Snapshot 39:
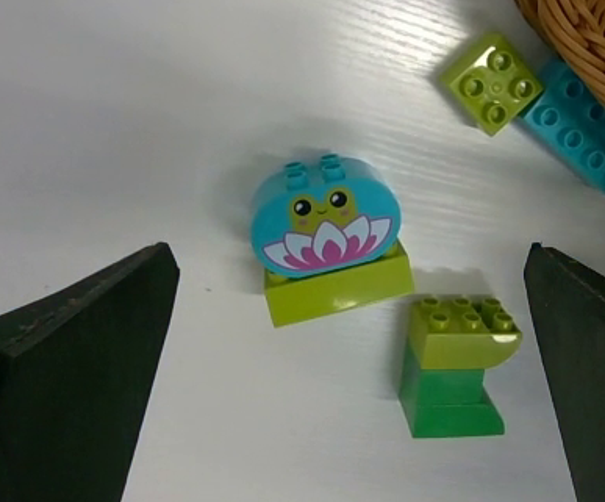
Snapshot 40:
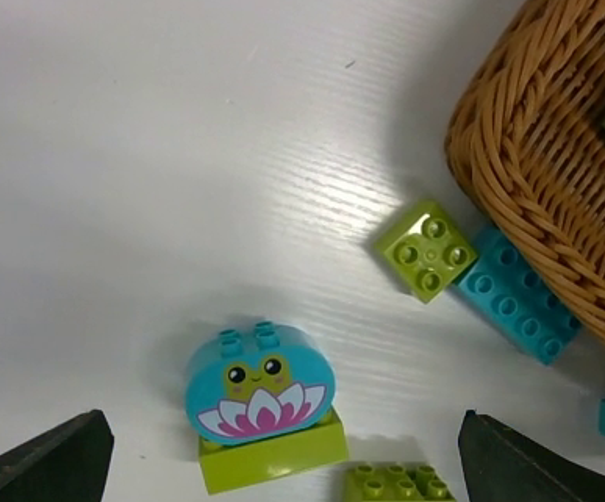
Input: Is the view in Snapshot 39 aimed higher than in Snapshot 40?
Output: No.
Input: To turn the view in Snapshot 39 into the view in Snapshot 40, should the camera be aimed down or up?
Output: Up.
